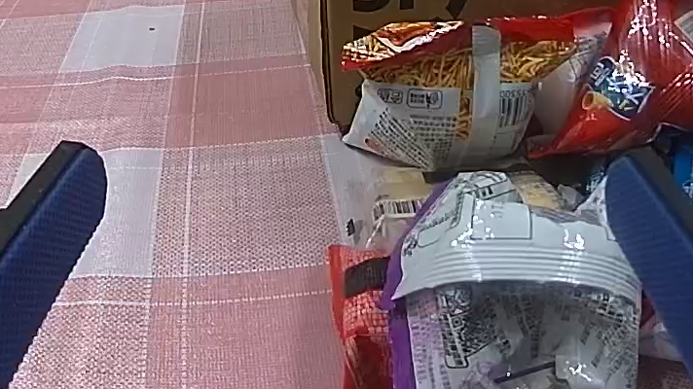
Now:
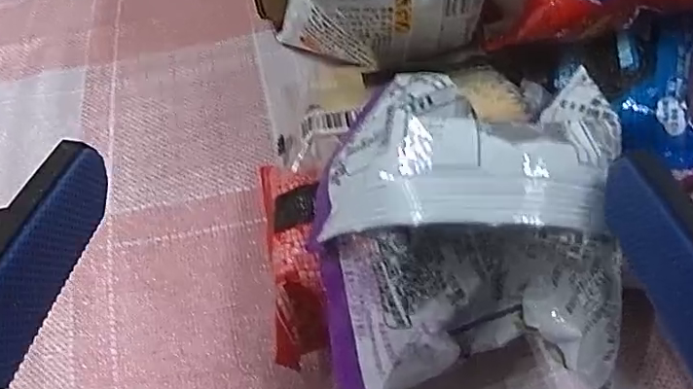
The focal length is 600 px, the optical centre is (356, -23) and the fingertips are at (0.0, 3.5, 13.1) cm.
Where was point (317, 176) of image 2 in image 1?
[388, 251]
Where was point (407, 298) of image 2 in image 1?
[466, 343]
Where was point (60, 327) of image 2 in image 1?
[132, 367]
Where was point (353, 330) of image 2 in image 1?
[415, 374]
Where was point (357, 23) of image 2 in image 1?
[424, 129]
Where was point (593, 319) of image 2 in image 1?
[614, 367]
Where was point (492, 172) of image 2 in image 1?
[539, 243]
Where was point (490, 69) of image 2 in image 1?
[532, 174]
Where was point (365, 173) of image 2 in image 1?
[436, 244]
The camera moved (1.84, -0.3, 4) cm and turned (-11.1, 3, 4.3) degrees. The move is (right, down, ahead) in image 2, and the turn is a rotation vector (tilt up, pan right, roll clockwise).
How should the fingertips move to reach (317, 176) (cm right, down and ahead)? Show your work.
In image 1: (388, 251)
Lens distortion: too large to triangulate
Estimated depth ~ 18.2 cm
Right of the camera ~ -1.2 cm
Down from the camera ~ 6.3 cm
From the fingertips = (right, down, depth) - fingertips = (-1.2, 6.3, 18.2) - (0.0, 3.5, 13.1) = (-1.2, 2.8, 5.1) cm
Between the fingers? no
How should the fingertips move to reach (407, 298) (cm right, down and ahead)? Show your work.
In image 1: (466, 343)
Lens distortion: too large to triangulate
Estimated depth ~ 13.0 cm
Right of the camera ~ 1.2 cm
Down from the camera ~ 7.8 cm
From the fingertips = (right, down, depth) - fingertips = (1.2, 7.8, 13.0) - (0.0, 3.5, 13.1) = (1.2, 4.3, -0.1) cm
Between the fingers? no
